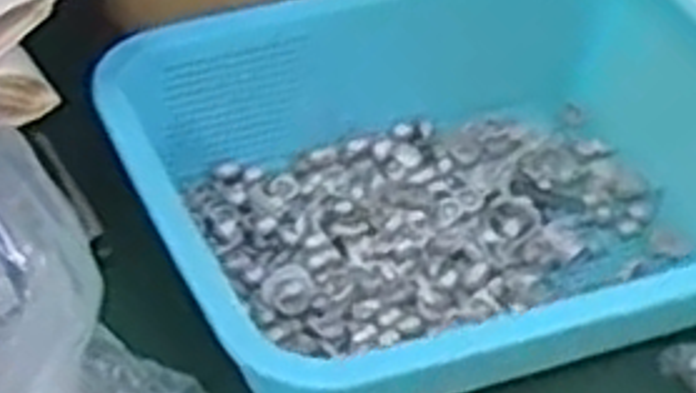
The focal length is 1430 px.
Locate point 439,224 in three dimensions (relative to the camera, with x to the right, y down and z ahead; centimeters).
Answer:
(3.9, 1.2, 62.2)

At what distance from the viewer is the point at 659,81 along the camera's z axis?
66.1 cm

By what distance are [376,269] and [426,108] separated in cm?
10.7

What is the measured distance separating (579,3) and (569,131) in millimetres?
62

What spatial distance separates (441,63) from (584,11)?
0.067 meters

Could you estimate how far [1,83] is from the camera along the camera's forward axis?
1.687ft

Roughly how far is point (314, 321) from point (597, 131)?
0.607ft

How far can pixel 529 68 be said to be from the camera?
68.0 centimetres

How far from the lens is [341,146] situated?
0.649 metres

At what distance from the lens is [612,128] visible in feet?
2.225

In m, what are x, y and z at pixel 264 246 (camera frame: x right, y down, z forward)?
(-0.035, 0.021, 0.603)

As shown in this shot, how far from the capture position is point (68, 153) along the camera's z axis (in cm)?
65.2

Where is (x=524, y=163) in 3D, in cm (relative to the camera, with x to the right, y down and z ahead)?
(7.9, -1.4, 66.3)

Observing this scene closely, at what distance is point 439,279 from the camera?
598 mm

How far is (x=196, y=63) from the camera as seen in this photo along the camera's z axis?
608mm

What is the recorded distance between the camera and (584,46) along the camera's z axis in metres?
0.673

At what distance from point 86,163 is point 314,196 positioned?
0.113 m
